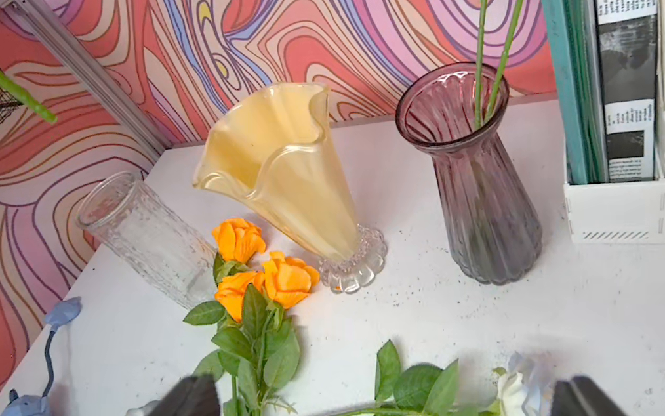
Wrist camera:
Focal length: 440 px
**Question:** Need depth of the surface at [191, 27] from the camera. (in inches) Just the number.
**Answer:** 30

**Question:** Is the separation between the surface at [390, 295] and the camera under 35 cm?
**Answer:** No.

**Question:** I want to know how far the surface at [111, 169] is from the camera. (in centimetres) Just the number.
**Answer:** 97

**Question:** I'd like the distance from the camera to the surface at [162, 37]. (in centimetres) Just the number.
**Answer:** 80

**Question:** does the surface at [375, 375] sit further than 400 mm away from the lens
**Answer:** Yes.

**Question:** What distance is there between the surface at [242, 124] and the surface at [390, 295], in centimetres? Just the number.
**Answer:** 25

